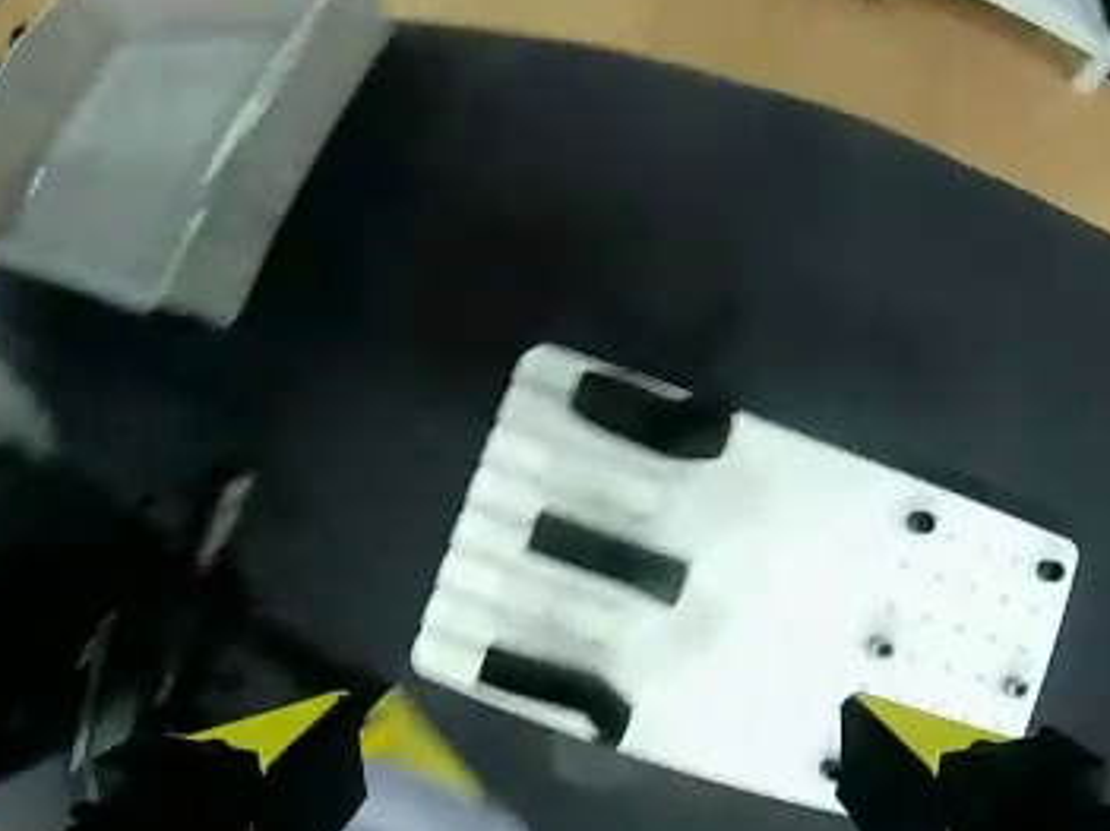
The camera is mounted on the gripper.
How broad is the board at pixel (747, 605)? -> Approximately 16.3 centimetres.
